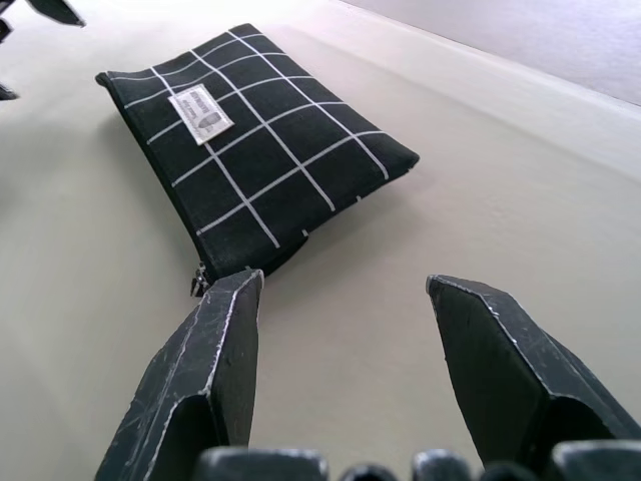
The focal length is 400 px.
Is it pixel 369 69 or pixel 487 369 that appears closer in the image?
pixel 487 369

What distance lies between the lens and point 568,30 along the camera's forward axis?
0.264 m

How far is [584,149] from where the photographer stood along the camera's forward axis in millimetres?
216

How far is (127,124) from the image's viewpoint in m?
0.259

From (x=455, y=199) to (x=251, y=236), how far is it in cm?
10.8

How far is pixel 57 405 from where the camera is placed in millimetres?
183

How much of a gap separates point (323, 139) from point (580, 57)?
18.0 centimetres

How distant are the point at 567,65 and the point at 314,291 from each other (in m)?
0.218

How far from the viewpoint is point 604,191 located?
20.0 centimetres

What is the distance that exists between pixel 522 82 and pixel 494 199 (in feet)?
0.315

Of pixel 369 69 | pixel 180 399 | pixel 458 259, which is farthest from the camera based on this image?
pixel 369 69

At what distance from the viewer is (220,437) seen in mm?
60

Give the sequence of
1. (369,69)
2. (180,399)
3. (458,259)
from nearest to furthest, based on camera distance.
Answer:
(180,399) → (458,259) → (369,69)

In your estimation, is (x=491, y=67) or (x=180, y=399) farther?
(x=491, y=67)

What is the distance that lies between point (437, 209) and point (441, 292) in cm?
12.4

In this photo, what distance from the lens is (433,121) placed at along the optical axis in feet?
0.785

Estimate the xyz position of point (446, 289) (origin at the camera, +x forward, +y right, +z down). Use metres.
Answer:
(0.089, 0.029, 0.011)

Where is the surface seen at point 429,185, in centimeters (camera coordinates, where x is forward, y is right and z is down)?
(21.7, 6.2, -3.0)

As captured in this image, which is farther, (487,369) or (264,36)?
(264,36)

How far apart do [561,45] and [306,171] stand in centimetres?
19.7

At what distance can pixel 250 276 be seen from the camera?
0.087 m

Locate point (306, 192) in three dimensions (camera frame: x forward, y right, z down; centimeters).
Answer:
(20.2, -0.4, -2.4)

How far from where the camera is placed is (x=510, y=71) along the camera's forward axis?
0.253m
